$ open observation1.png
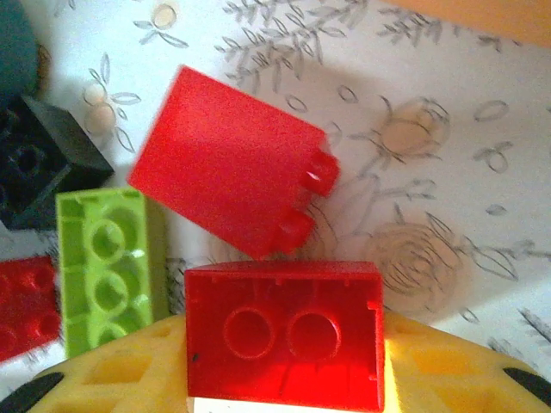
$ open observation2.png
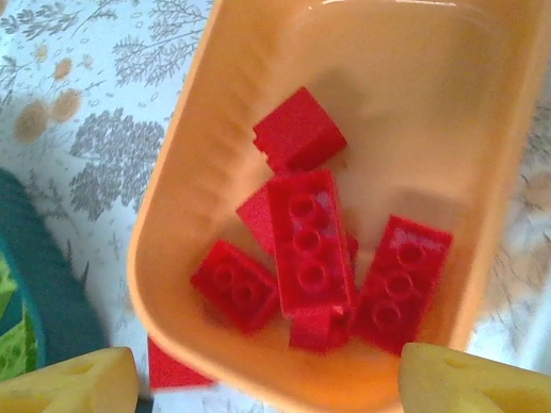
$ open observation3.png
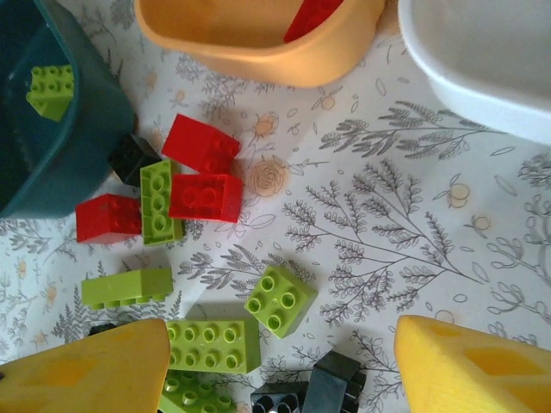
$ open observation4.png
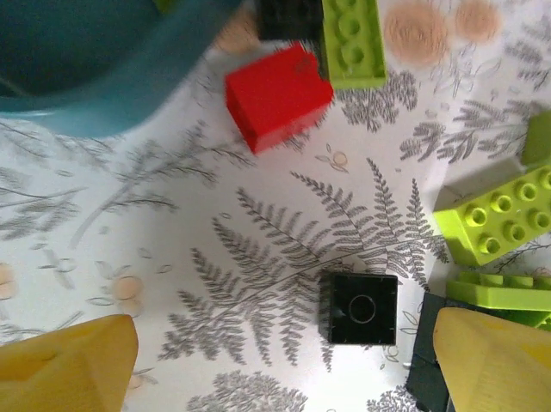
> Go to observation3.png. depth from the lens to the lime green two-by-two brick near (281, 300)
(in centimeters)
19.6
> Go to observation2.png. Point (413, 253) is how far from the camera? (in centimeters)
20.4
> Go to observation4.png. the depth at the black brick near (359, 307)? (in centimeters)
15.3
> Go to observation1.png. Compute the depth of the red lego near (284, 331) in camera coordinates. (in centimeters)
7.3
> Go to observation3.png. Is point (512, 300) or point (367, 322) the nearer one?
point (512, 300)
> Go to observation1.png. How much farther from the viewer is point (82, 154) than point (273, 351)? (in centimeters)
3.4
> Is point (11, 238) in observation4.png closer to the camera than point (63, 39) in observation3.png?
Yes.
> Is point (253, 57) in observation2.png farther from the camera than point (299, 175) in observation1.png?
Yes.
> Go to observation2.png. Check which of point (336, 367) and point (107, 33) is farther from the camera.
point (107, 33)
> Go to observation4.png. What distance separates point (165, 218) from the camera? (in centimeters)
16.5
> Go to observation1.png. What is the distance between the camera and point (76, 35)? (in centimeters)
12.3
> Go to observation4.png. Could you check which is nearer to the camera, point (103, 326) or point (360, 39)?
point (103, 326)
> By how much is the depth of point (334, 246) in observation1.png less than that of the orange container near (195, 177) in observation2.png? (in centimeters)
14.0
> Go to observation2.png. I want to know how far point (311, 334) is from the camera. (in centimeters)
20.4
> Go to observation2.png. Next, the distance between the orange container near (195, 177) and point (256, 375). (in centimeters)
11.4
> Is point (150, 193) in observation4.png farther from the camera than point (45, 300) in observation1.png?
Yes.
